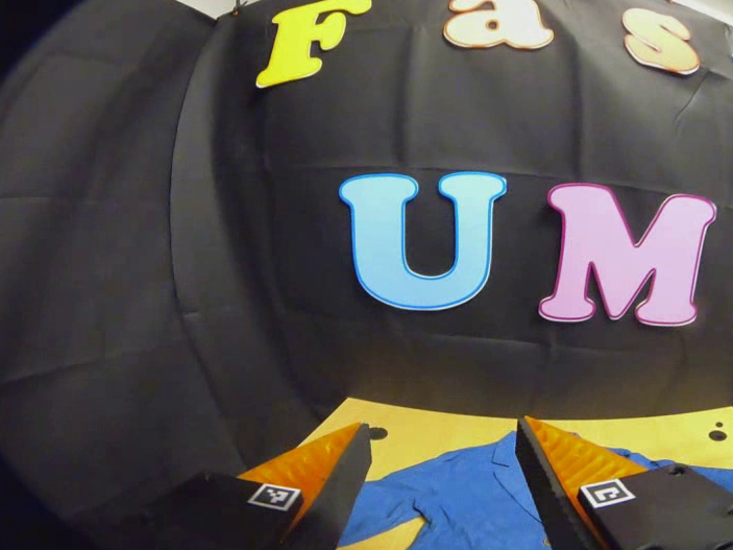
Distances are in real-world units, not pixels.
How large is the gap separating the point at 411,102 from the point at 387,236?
317mm

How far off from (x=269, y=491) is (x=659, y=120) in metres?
0.750

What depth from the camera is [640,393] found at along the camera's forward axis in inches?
20.32

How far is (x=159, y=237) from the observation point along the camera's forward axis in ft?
2.305

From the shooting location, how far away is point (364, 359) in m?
0.779

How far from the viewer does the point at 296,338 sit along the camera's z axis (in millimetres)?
840

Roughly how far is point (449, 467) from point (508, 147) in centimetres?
70.7

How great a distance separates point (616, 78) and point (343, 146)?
589mm

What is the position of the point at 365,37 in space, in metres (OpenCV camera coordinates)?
(-0.044, -0.626, 0.594)

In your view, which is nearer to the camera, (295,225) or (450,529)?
(450,529)

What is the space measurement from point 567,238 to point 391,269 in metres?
0.354

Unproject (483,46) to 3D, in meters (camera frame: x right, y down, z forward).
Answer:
(0.203, -0.538, 0.502)

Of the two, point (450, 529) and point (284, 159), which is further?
point (284, 159)

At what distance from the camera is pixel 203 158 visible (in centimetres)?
75.4

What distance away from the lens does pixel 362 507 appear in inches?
17.49

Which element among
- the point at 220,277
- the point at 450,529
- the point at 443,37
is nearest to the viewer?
the point at 450,529

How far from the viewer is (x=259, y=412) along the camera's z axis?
83.6 centimetres

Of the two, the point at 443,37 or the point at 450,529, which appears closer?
the point at 450,529

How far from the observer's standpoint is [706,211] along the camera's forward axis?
14.52 inches

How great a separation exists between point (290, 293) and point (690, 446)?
41.54 inches

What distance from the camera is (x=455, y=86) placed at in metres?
0.549

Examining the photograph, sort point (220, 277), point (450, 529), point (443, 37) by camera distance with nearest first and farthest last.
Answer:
point (450, 529) < point (443, 37) < point (220, 277)

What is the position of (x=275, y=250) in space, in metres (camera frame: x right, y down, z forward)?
(-0.223, -0.065, 0.790)
